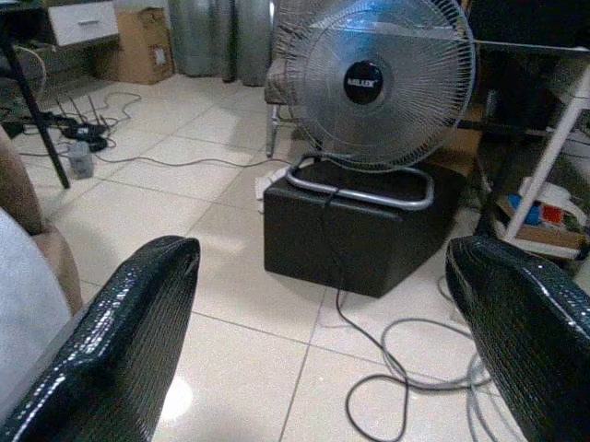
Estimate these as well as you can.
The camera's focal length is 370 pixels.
> Can you measure point (76, 283) to point (545, 280)?
[A] 87 millimeters
[B] 406 millimeters
[C] 879 millimeters
[D] 188 millimeters
[C] 879 millimeters
> Check if point (427, 389) is closer to camera than point (545, 280).
[A] No
[B] Yes
[A] No
> what is distance between point (526, 315) and point (579, 229)
[A] 4562 millimeters
[B] 2459 millimeters
[C] 1325 millimeters
[C] 1325 millimeters
> Does point (76, 283) appear deeper in the image than point (519, 424)?
[A] Yes
[B] No
[A] Yes
> Using depth, how far is point (427, 389) from point (519, 424)?
[A] 910 millimeters
[B] 1599 millimeters
[C] 517 millimeters
[D] 294 millimeters
[A] 910 millimeters
